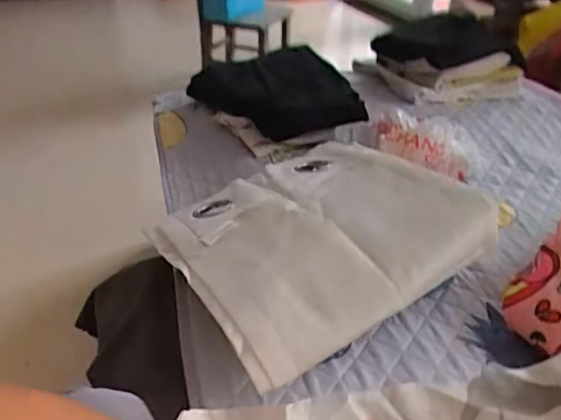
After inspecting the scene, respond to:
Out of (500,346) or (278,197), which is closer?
(500,346)

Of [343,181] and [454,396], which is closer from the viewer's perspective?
[454,396]

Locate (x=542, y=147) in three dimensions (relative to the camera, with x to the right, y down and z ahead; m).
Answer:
(0.477, -0.114, 1.042)

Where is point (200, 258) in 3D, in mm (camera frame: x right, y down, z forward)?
(-92, 56, 653)

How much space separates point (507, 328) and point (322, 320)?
0.743ft

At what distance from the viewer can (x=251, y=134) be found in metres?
1.003

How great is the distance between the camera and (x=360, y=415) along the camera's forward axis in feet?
1.790

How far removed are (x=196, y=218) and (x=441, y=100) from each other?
0.681 metres

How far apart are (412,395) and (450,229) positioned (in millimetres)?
186

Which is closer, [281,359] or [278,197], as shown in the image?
[281,359]

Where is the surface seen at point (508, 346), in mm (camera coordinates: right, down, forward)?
(249, 149, 626)

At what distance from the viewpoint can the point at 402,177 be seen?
0.714 meters

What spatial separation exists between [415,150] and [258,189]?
0.828 feet

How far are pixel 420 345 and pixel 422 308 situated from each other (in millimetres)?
60

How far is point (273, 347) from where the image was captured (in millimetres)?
533

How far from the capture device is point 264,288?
1.856ft

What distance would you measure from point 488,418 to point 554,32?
184.4 centimetres

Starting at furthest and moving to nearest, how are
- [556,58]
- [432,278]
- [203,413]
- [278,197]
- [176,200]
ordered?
1. [556,58]
2. [176,200]
3. [278,197]
4. [432,278]
5. [203,413]

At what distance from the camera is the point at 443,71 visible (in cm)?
126.3

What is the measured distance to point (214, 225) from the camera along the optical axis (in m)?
0.716

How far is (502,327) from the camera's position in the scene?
65.4 cm

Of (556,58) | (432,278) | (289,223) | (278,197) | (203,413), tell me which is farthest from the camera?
(556,58)

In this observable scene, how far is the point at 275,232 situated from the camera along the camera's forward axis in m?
0.679
